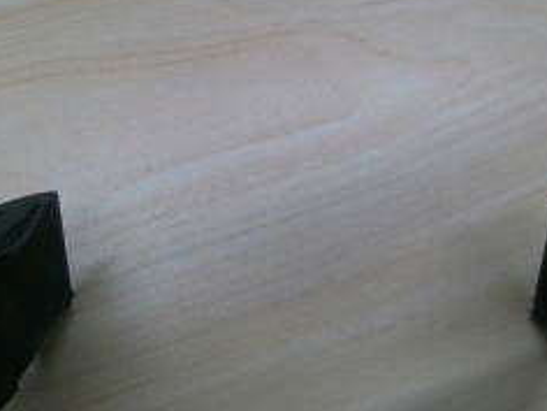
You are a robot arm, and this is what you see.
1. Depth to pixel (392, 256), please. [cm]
Close to 10.6 cm.
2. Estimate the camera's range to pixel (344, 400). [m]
About 0.095 m.
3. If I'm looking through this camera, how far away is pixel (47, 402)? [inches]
The depth is 3.7 in.
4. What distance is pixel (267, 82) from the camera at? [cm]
12.3 cm, roughly.
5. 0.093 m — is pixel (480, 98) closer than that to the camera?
No.
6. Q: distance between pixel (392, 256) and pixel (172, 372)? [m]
It comes to 0.050 m.
